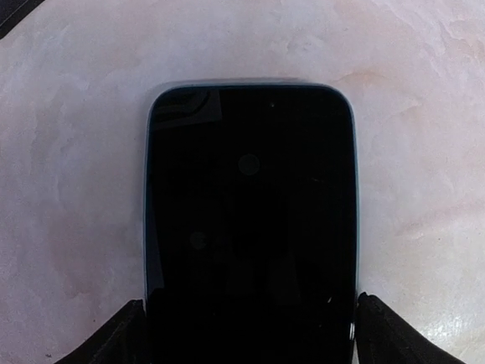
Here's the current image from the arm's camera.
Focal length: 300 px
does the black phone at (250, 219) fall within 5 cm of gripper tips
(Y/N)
Y.
